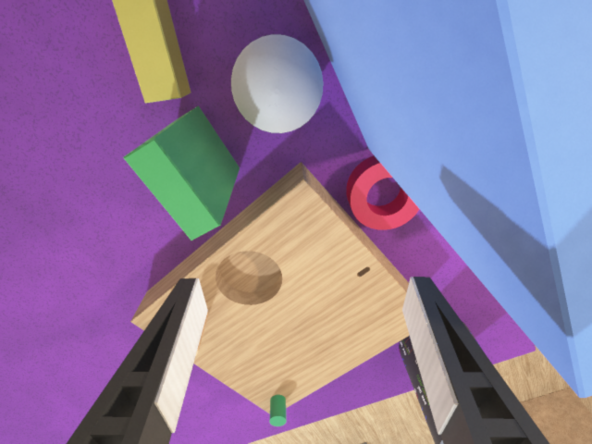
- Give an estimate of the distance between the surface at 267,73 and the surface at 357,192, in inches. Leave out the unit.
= 4
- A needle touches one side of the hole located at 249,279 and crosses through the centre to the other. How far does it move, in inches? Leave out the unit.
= 2
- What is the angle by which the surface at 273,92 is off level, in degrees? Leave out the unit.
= 6
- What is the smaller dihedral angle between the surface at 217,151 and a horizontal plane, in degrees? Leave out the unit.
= 90
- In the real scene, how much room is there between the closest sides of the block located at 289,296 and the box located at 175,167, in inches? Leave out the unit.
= 1
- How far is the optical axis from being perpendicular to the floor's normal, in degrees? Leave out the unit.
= 63
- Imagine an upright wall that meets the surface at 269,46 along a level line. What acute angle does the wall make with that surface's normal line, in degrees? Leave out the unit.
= 54
